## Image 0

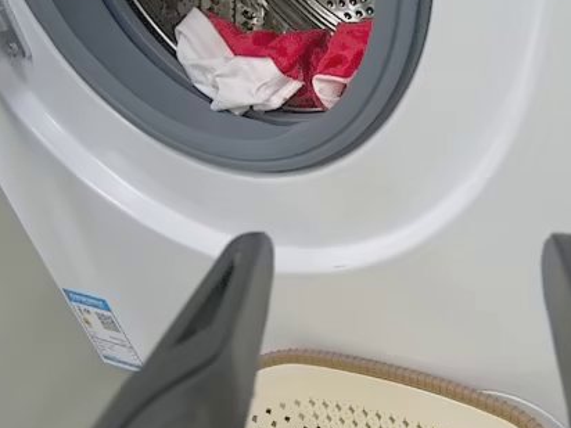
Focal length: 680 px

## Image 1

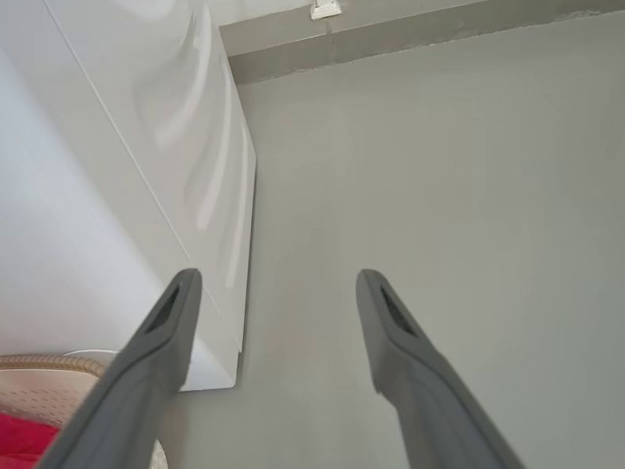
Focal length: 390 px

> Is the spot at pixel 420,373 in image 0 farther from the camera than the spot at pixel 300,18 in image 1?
No
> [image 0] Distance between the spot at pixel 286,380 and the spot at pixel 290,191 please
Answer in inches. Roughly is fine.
7
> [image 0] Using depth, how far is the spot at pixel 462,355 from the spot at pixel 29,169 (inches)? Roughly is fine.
17
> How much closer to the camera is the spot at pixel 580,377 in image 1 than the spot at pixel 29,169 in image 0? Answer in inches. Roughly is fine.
9
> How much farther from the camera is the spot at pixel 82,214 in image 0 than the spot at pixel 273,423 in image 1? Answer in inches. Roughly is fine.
9
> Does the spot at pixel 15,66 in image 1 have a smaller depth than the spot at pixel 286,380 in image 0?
Yes
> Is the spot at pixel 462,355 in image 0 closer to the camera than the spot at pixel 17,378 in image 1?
No
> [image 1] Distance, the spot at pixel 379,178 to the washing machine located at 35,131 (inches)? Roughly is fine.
22
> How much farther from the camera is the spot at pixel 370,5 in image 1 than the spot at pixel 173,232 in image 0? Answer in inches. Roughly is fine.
17
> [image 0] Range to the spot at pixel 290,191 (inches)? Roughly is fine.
21
